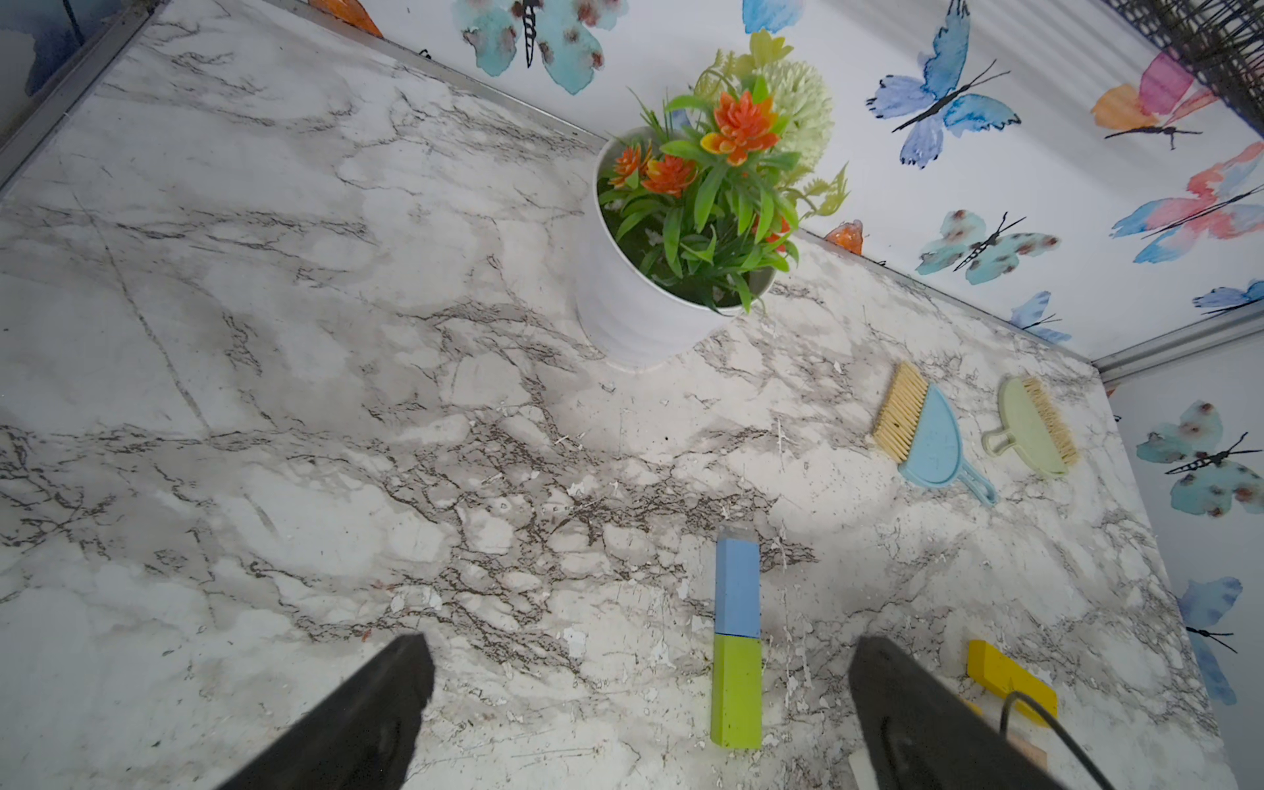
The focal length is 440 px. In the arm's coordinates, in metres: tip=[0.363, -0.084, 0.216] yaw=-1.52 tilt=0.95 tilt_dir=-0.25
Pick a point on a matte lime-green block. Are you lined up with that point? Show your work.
Matte lime-green block: at (739, 651)
Spot straight below the gripper: (508, 628)
Gap right in the image: about 0.151 m
Gap up in the image: about -0.014 m
Image right, in the arm's axes = (cos(yaw), sin(yaw)) = (cos(-1.52), sin(-1.52)) = (0.051, -0.999)
Image up, in the arm's axes = (-sin(yaw), cos(yaw)) = (0.999, 0.051)
Move = gap right * image right + gap up * image up = 0.151 * (0.051, -0.999) + (-0.014) * (0.999, 0.051) = (-0.006, -0.152) m
Goal = tip + move = (0.363, -0.084) + (-0.006, -0.152) = (0.357, -0.236) m
Distance to move = sqrt((-0.006)^2 + (-0.152)^2) = 0.152 m
Lined up (within 0.02 m)? 0.152 >= 0.02, so no
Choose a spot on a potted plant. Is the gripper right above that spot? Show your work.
Potted plant: at (704, 190)
Spot straight below the gripper: (508, 628)
Gap right in the image: about 0.038 m
Gap up in the image: about 0.164 m
Image right, in the arm's axes = (cos(yaw), sin(yaw)) = (cos(-1.52), sin(-1.52)) = (0.051, -0.999)
Image up, in the arm's axes = (-sin(yaw), cos(yaw)) = (0.999, 0.051)
Move = gap right * image right + gap up * image up = 0.038 * (0.051, -0.999) + 0.164 * (0.999, 0.051) = (0.166, -0.030) m
Goal = tip + move = (0.363, -0.084) + (0.166, -0.030) = (0.529, -0.114) m
Distance to move = sqrt(0.166^2 + (-0.030)^2) = 0.169 m
Lined up (within 0.02 m)? 0.169 >= 0.02, so no
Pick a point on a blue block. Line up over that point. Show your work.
Blue block: at (735, 552)
Spot straight below the gripper: (508, 628)
Gap right in the image: about 0.153 m
Gap up in the image: about 0.046 m
Image right, in the arm's axes = (cos(yaw), sin(yaw)) = (cos(-1.52), sin(-1.52)) = (0.051, -0.999)
Image up, in the arm's axes = (-sin(yaw), cos(yaw)) = (0.999, 0.051)
Move = gap right * image right + gap up * image up = 0.153 * (0.051, -0.999) + 0.046 * (0.999, 0.051) = (0.054, -0.151) m
Goal = tip + move = (0.363, -0.084) + (0.054, -0.151) = (0.417, -0.235) m
Distance to move = sqrt(0.054^2 + (-0.151)^2) = 0.160 m
Already lined up (within 0.02 m)? 0.160 >= 0.02, so no
